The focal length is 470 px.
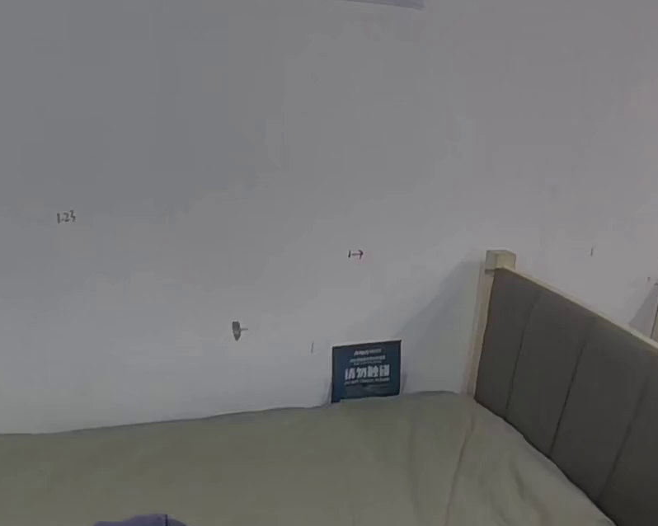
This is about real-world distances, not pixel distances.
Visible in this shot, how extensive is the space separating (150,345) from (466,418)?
703mm

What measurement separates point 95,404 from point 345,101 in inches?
33.63

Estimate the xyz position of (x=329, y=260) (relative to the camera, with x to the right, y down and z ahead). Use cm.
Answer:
(0.1, -0.5, 101.5)

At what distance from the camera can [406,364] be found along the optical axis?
1.129m

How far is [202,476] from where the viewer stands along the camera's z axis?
740mm

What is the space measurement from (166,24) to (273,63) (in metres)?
0.223

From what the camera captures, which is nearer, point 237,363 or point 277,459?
point 277,459

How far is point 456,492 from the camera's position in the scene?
0.720 meters

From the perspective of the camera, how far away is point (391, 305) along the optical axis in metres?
1.081

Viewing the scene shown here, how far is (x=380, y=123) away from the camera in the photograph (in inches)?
38.72

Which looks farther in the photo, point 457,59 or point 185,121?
point 457,59

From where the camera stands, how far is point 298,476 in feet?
2.495

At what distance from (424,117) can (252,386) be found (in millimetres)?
712

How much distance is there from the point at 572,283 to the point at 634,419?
68.3 centimetres

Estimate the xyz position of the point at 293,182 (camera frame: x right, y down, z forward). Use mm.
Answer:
(-68, -165, 957)

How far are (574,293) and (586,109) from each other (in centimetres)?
50.5

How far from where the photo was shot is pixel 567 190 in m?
1.165

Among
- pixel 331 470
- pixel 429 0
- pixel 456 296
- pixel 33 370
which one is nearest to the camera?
pixel 331 470

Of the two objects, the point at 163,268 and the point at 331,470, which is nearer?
the point at 331,470

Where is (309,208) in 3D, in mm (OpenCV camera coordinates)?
(-38, -114, 977)

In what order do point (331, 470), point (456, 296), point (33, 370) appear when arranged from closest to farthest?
point (331, 470)
point (33, 370)
point (456, 296)

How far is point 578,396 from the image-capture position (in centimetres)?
74.2

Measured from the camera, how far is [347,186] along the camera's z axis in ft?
3.253
